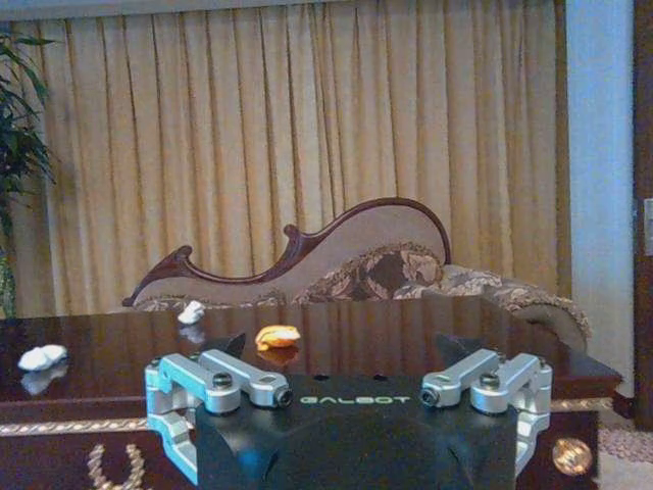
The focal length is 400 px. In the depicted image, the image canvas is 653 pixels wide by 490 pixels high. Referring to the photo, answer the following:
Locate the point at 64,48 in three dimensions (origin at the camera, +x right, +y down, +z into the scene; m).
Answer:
(-1.640, -1.270, 2.525)

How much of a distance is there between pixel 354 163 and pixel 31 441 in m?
2.315

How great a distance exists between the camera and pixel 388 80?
8.324ft

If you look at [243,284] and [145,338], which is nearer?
[145,338]

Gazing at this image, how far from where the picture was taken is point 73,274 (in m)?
2.631

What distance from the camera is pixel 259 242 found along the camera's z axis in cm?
260.0

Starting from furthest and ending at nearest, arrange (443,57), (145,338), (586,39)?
1. (443,57)
2. (586,39)
3. (145,338)

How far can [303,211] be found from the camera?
2.554 meters

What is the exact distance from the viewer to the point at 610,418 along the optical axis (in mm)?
1811

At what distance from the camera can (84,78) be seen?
2539mm

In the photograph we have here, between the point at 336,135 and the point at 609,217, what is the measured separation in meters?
1.544

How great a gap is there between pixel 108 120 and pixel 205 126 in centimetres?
63.6

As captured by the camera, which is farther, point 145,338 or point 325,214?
point 325,214

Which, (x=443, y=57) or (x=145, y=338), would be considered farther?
(x=443, y=57)

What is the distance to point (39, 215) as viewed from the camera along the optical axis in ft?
8.498

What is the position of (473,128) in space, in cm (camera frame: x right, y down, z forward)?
(96.9, -76.3, 254.1)

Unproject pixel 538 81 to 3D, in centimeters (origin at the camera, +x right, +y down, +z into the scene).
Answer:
(137.7, -106.2, 252.8)

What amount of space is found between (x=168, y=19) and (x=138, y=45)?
0.831ft

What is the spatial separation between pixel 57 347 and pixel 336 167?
83.86 inches

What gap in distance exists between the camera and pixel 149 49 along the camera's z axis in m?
2.523

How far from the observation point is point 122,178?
2.589m

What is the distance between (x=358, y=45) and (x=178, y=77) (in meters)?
1.168

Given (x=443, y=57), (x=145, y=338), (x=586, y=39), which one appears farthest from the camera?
(x=443, y=57)
